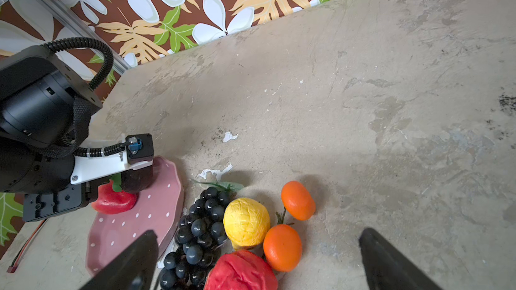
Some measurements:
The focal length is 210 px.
<question>What is the depth gap between the gripper fingertips and the lemon at pixel (x=245, y=214), along the approach direction only? (in centimetres) Leave out the unit.</question>
<answer>11.2</answer>
<question>Is the lemon at pixel (x=245, y=214) left or right of the robot hand?</question>
<answer>left</answer>
<question>sideways move needed to align with the pink dotted fruit bowl at pixel (x=155, y=212)? (in centimetres) Leave out the unit. Use signs: + is right.</question>
<answer>-17.0</answer>
<question>From the camera, how far is the pink dotted fruit bowl at pixel (x=155, y=212)? (in centimetres) Leave out the unit.</question>
<answer>35.4</answer>
